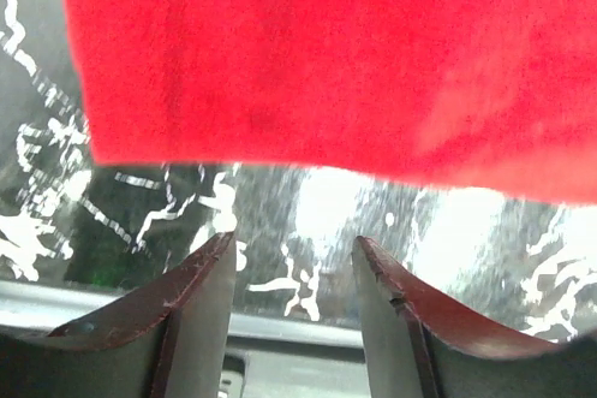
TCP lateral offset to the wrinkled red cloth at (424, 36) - right: 3.4 cm
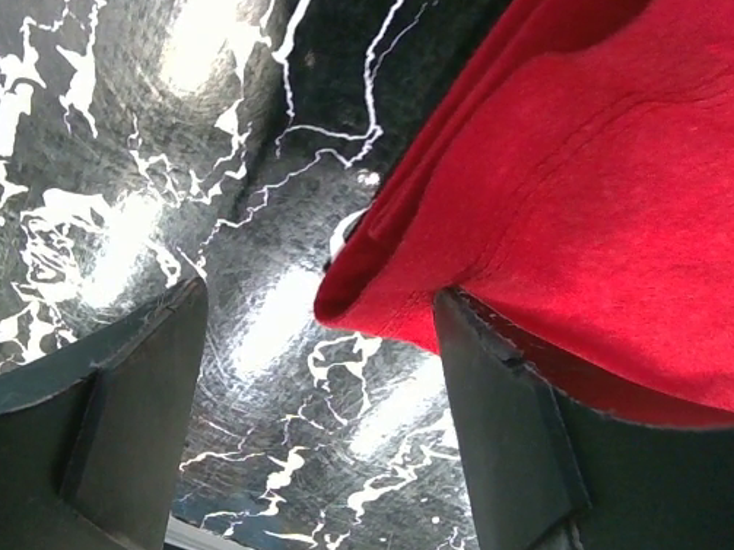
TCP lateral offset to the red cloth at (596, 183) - right: 6.0 cm
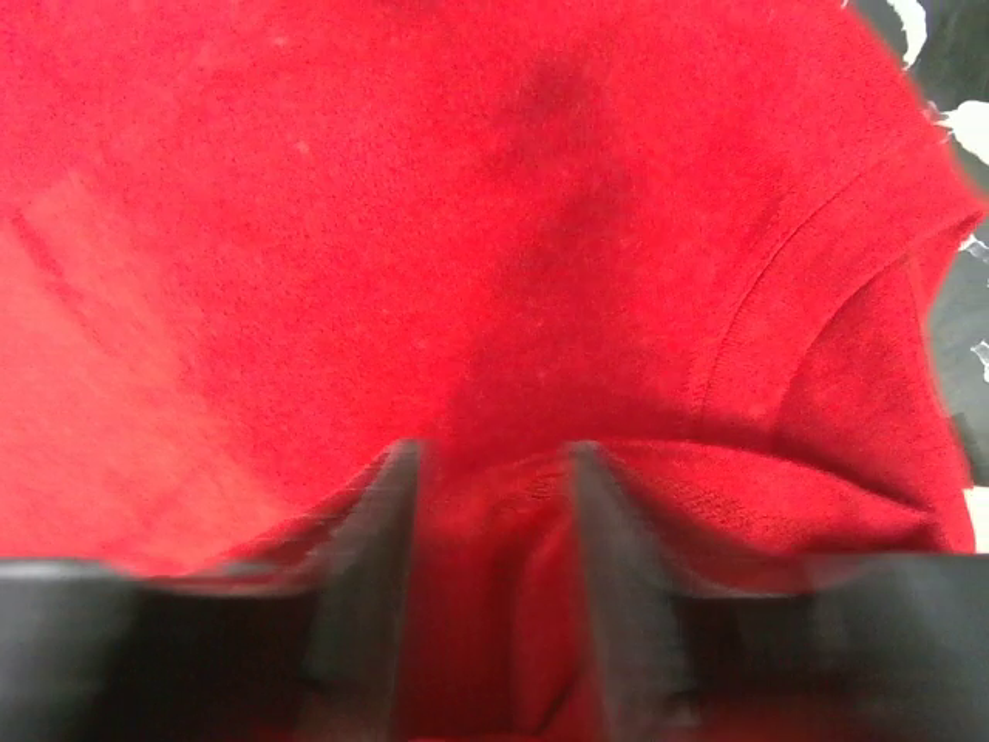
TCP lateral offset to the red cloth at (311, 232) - left: 5.1 cm
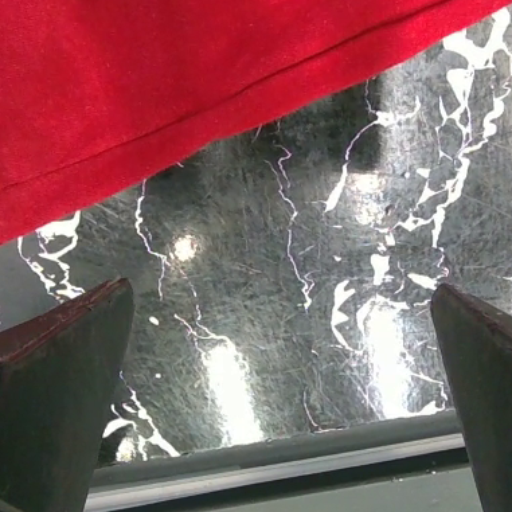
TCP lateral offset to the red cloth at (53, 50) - left: 6.9 cm
